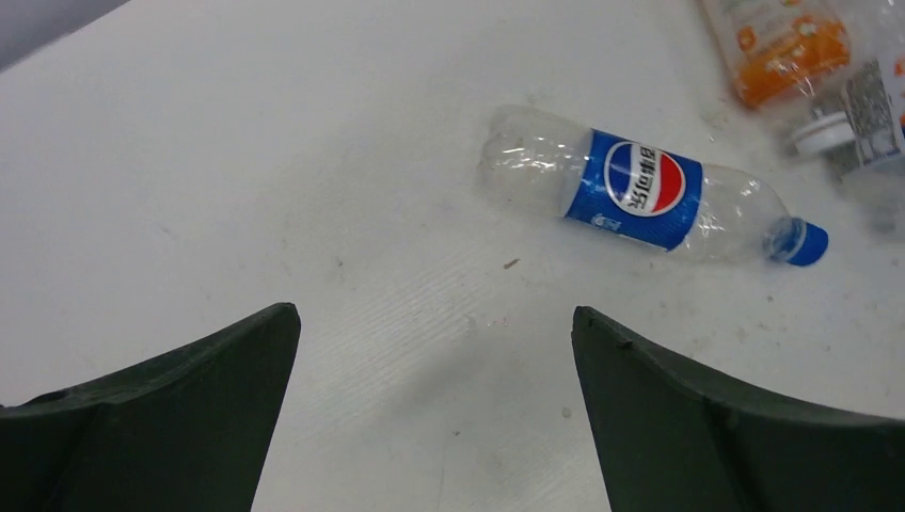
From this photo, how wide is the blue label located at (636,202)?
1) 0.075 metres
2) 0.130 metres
1
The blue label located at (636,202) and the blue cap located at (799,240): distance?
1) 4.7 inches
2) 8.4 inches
1
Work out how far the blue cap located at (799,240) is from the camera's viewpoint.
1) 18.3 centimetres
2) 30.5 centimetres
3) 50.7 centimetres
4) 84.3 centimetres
2
